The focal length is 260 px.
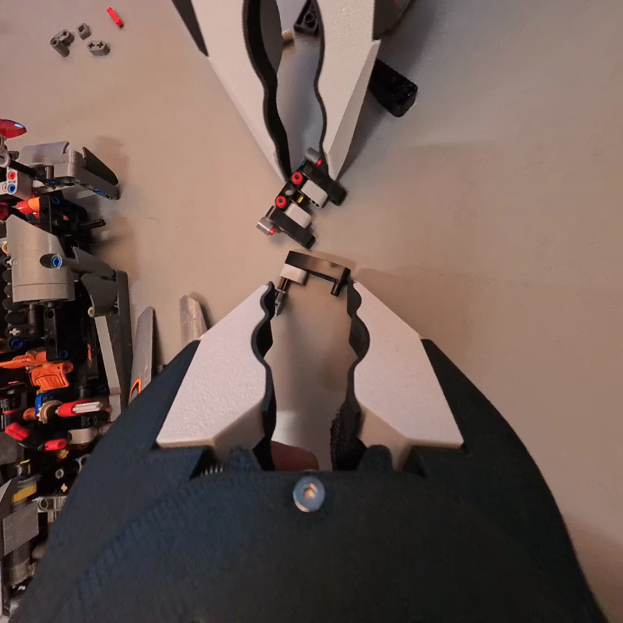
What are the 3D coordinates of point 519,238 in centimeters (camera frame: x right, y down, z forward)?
(11.3, -3.9, 14.2)

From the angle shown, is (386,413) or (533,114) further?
(533,114)

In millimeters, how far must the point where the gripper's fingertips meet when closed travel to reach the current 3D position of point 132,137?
170

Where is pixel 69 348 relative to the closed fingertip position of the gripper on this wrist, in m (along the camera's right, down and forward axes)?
(-0.146, 0.038, 0.006)

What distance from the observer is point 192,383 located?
0.08 metres

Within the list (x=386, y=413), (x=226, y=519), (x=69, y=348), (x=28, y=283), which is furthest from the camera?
(x=69, y=348)

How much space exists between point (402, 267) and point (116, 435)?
0.14 metres

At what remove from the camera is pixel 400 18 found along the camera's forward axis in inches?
6.32

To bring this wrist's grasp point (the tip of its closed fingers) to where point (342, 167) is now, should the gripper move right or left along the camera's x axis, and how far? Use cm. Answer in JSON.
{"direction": "right", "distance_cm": 1.9}

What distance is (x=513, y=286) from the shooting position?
141mm

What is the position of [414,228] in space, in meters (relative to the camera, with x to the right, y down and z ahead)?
(0.060, -0.048, 0.151)

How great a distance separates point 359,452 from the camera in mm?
142

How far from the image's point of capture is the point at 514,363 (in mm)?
138

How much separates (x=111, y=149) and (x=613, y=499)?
0.36m

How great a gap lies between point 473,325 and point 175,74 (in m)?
0.26

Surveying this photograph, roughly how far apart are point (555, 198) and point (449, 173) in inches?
2.21

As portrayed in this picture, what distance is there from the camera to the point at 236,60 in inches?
4.31

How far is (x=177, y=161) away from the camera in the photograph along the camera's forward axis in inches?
7.02

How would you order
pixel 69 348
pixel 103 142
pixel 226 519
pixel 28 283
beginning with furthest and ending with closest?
pixel 103 142 > pixel 69 348 > pixel 28 283 > pixel 226 519

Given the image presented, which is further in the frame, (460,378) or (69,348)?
(69,348)

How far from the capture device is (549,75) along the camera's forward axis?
0.475 ft

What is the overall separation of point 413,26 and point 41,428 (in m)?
0.32

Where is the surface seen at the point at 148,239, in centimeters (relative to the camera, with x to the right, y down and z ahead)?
(-11.1, -4.9, 17.8)

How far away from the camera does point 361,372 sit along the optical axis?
0.08 meters

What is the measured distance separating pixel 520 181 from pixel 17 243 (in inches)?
10.58

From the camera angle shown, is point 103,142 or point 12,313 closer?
point 12,313

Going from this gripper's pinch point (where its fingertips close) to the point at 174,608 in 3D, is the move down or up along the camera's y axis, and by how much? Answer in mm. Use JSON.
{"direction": "down", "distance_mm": 58}
